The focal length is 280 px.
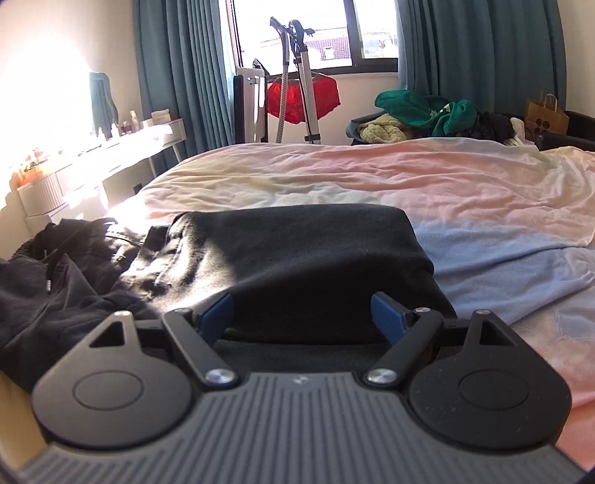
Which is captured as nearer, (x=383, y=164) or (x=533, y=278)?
(x=533, y=278)

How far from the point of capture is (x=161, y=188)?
0.53 meters

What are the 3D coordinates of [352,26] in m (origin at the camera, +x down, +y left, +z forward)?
(-1.422, -0.342, 1.499)

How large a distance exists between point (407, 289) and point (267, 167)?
0.49 m

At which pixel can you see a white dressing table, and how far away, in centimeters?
(112,153), 116.0 centimeters

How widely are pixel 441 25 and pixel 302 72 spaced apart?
0.98 m

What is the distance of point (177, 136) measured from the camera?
171.9 cm

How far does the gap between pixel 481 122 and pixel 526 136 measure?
29.3cm

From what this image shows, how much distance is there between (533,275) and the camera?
221mm

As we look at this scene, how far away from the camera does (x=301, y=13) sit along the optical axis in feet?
5.09

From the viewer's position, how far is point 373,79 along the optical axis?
156.6 cm

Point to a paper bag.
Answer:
[545, 114]

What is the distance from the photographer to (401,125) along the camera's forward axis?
1.34 m

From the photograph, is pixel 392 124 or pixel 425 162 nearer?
pixel 425 162

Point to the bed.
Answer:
(409, 175)

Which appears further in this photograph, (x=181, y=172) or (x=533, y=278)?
(x=181, y=172)

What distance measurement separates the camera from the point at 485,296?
0.717 feet

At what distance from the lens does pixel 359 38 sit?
1.53 m

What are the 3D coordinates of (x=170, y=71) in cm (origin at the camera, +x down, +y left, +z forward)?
(-120.6, 99.0, 164.7)

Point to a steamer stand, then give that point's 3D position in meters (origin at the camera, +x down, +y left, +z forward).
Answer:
(308, 87), at (-0.632, -0.023, 1.088)

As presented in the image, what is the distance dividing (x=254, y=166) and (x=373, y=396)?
580 mm
